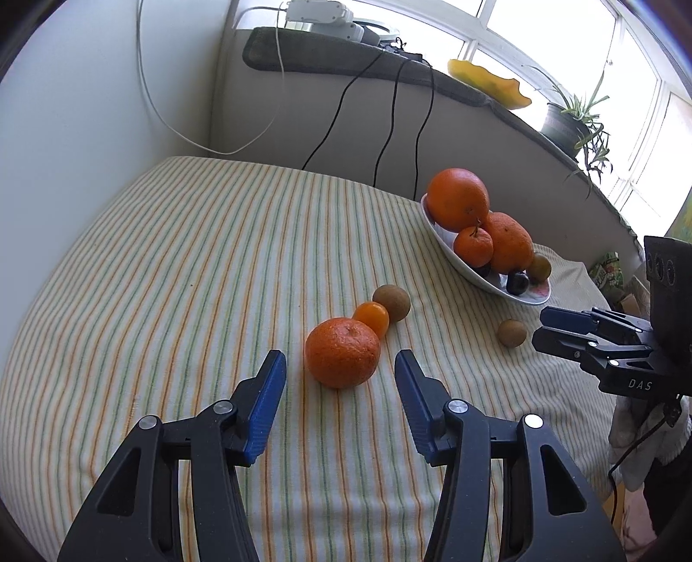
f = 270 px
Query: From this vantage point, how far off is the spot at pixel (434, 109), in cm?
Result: Looks like 36.0 centimeters.
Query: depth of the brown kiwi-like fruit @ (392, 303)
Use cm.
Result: I'd estimate 16.8 centimeters.
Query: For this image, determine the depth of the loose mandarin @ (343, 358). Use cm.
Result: It's roughly 12.1 centimeters from the lens.
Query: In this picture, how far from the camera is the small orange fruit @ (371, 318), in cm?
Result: Maybe 15.2 centimeters.
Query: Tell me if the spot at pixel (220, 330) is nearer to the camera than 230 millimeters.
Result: yes
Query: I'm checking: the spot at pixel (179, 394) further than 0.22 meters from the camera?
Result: no
